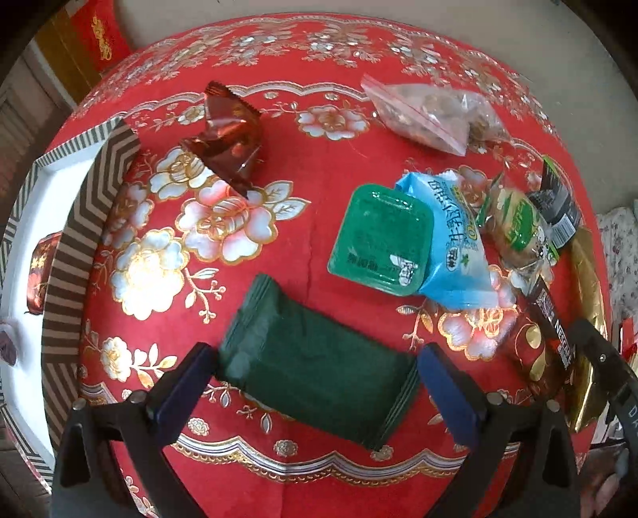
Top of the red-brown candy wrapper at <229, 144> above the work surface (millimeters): 40
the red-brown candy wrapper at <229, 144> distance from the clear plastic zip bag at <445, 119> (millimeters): 125
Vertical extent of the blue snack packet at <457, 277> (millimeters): 26
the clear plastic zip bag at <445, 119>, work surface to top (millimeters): 37
